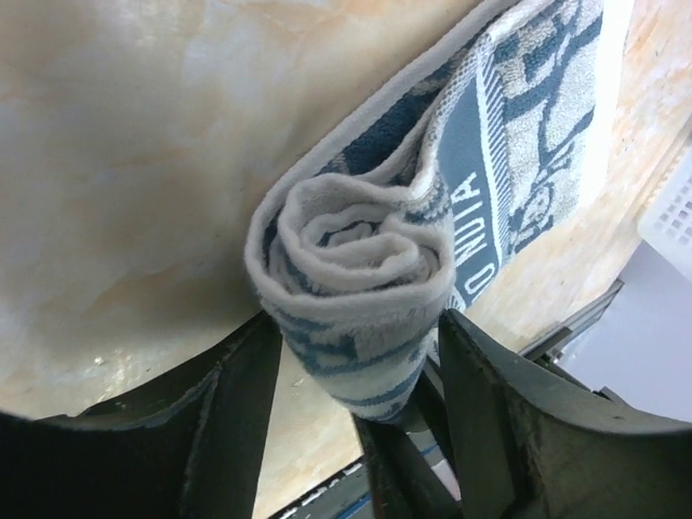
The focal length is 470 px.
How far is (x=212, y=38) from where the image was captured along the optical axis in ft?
0.29

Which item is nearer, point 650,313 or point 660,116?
point 660,116

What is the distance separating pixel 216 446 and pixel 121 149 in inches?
2.30

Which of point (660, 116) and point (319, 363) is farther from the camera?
point (660, 116)

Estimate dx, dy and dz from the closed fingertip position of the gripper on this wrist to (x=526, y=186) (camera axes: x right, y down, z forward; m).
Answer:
(0.070, -0.049, 0.039)

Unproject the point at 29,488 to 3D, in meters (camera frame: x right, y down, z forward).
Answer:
(-0.029, 0.021, 0.042)

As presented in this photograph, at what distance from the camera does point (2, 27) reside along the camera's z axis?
6.8 cm

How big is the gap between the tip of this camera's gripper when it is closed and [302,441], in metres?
0.11

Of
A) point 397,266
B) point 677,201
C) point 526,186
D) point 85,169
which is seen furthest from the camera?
point 677,201

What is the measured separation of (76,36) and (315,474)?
0.25 m

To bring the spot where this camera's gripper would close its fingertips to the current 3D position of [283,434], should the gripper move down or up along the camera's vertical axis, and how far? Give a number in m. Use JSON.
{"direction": "down", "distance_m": 0.058}

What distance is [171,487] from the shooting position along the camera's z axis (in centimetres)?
6.6

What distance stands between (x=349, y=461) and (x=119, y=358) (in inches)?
8.31

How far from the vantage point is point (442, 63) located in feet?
0.41

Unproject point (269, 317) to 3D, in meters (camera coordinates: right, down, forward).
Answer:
(-0.022, 0.017, 0.137)

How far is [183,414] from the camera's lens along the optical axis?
71 mm

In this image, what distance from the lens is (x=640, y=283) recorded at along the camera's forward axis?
0.70 metres

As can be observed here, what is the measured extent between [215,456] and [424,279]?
0.06m

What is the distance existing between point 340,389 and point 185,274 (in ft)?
0.18

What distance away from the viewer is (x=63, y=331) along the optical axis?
0.10m

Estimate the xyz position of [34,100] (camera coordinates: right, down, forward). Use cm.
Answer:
(-5.0, -2.6, 7.6)

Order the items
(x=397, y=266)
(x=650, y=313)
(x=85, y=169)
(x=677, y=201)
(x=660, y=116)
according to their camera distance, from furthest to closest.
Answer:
(x=650, y=313) > (x=677, y=201) > (x=660, y=116) > (x=397, y=266) > (x=85, y=169)

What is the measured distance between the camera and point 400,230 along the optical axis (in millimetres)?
114

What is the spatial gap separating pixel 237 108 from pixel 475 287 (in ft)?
0.48

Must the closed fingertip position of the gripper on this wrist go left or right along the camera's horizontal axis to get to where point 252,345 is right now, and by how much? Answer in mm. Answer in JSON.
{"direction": "left", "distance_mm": 26}

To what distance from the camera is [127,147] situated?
0.09 meters

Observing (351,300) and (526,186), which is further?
(526,186)
